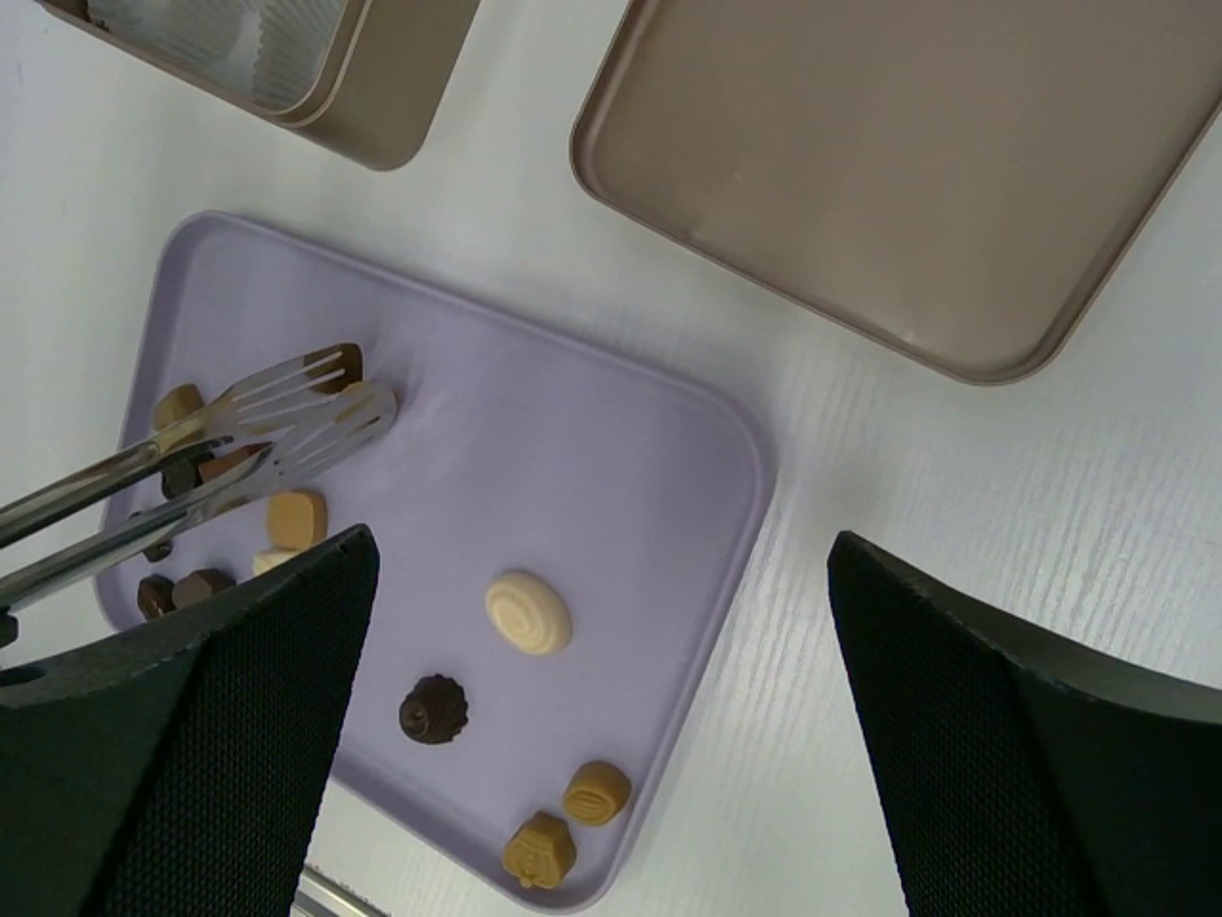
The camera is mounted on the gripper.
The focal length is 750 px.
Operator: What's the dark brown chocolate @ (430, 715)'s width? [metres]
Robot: 0.027 metres
